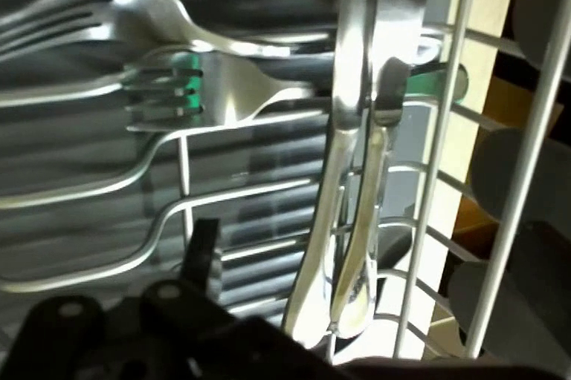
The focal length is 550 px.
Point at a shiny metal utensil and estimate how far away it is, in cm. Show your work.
Position in the image: (223, 98)
Edge pixels: (134, 97), (289, 80)
Size in the image = √((289 − 134)² + (97 − 80)²) = 156 px
True size ≈ 5.7 cm
Depth = focal length × true size / size in the image = 550 × 5.7 / 156 = 20.1 cm
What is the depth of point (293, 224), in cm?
26.4
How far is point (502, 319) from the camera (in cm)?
22.9
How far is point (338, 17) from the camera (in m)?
0.199
